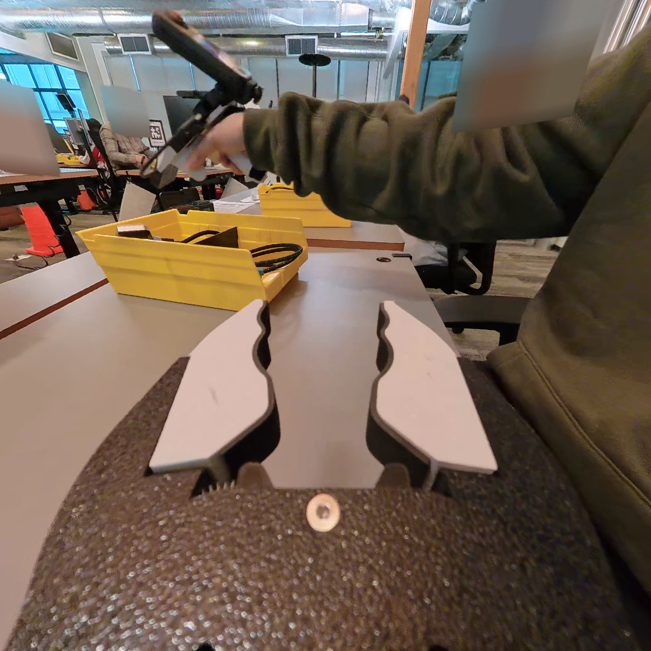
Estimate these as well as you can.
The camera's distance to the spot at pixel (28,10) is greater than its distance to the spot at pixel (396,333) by 422.3 centimeters.
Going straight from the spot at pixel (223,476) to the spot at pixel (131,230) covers 44.9 centimeters.
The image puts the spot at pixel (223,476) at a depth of 6.4 centimeters.
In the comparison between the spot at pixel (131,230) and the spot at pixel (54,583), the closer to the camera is the spot at pixel (54,583).
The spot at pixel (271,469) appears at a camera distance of 21.4 centimeters.
